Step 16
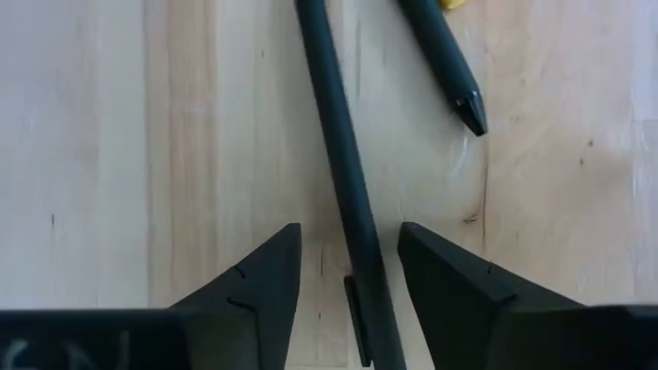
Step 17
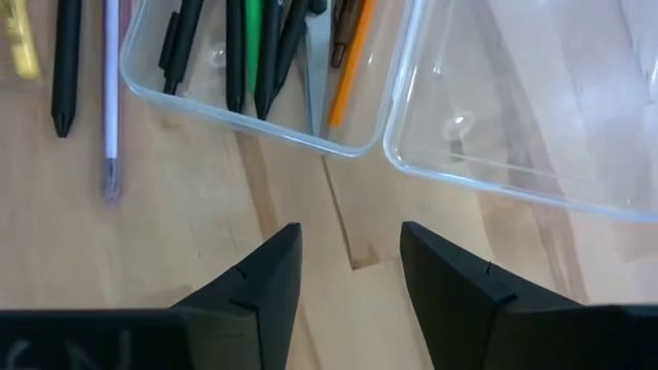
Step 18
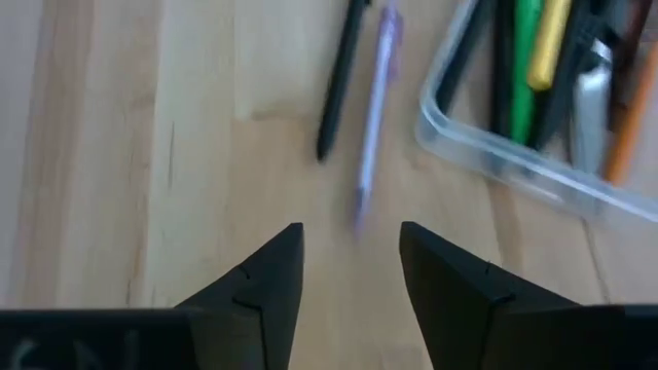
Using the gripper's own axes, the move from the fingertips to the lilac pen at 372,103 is 1.3 cm right, 3.5 cm up and 8.5 cm forward.
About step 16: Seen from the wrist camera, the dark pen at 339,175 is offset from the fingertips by 0.7 cm left.
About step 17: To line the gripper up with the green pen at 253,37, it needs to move 5.1 cm left.
